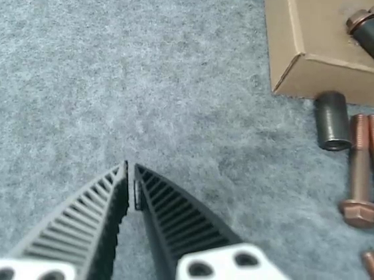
Tell me the distance from the camera to the bolt @ x=358, y=174. Use inches. Answer in JSON.
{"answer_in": 6.5}

Can you estimate how long the sleeve @ x=332, y=121 is? Use inches. Answer in JSON.
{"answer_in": 1.5}

Camera-to-sleeve @ x=332, y=121 range? Use inches. Answer in JSON.
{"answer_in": 6.9}

